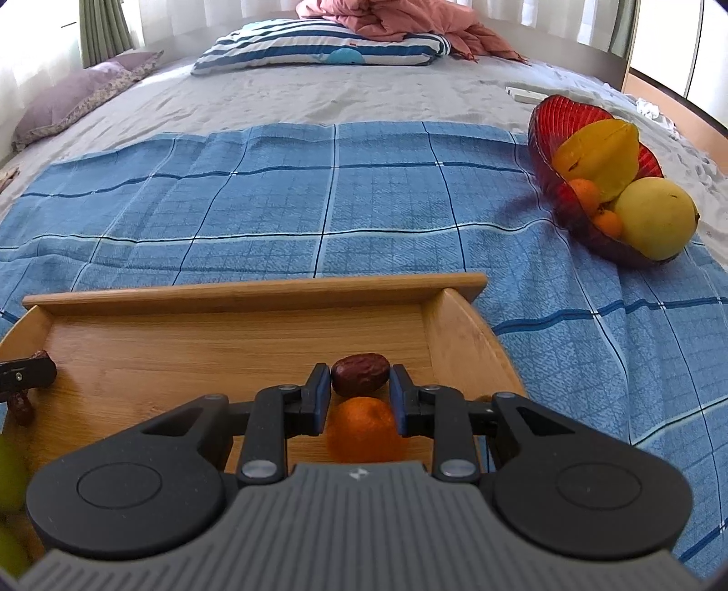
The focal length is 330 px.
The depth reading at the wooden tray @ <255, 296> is 19.9 cm.
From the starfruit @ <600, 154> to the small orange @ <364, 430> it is 32.4 cm.
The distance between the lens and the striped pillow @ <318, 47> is 69.0 cm.
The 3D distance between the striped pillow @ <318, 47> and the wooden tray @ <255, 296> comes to 78.5 cm.
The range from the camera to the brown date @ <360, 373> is 14.3 cm.
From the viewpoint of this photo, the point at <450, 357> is 17.9 cm away.
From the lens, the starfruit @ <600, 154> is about 25.0 cm away.
